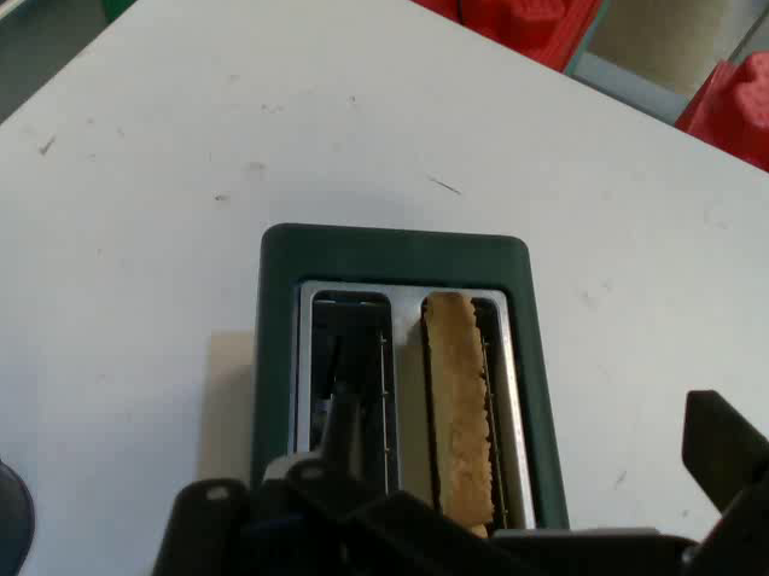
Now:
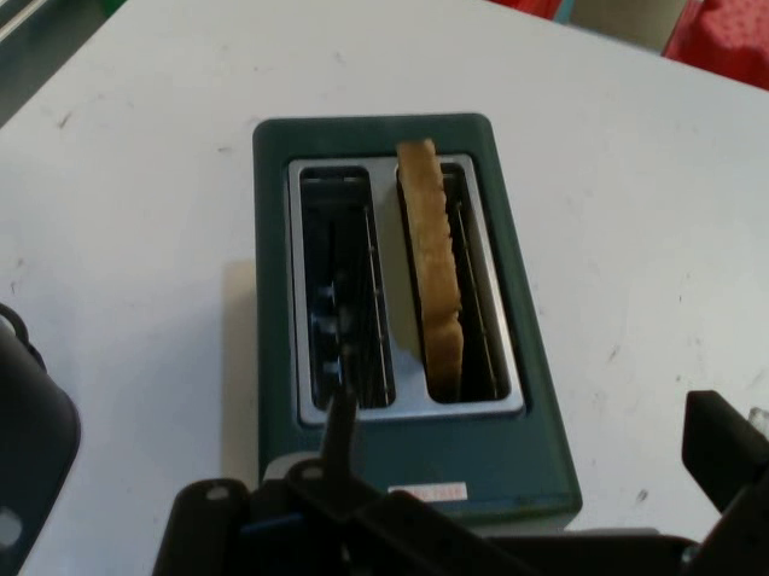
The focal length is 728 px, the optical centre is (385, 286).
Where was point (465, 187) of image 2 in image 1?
[496, 327]
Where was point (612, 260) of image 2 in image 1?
[627, 367]
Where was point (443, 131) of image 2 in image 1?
[476, 257]
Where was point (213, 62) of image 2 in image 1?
[217, 93]
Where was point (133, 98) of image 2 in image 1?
[126, 127]
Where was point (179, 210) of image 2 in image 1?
[166, 266]
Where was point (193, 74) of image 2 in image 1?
[195, 105]
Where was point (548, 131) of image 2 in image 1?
[570, 210]
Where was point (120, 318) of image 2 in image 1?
[89, 389]
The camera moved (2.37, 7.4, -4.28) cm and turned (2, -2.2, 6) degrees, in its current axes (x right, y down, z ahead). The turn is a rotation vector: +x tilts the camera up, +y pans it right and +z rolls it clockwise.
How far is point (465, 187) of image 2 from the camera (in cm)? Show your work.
In image 1: (496, 327)
Lens distortion: small
With the camera's turn undone = (496, 327) rotated by (-2, 2.2, -6) degrees = (530, 339)
Disparity in y = 339 - 187 = 152 px
Pixels from centre = 339 - 286 = 53 px
Depth = (focal length * move down - pixels from centre * move ahead) / disparity = (728 * 7.4 - 53 * (-4.28)) / 152 = (5387.2 - (-226.84)) / 152 = 5614.04 / 152 = 36.9 cm
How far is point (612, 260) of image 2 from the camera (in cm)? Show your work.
In image 1: (627, 367)
Lens distortion: small
With the camera's turn undone = (627, 367) rotated by (-2, 2.2, -6) degrees = (668, 366)
Disparity in y = 366 - 260 = 106 px
Pixels from centre = 366 - 286 = 80 px
Depth = (focal length * move down - pixels from centre * move ahead) / disparity = (728 * 7.4 - 80 * (-4.28)) / 106 = (5387.2 - (-342.4)) / 106 = 5729.6 / 106 = 54.1 cm
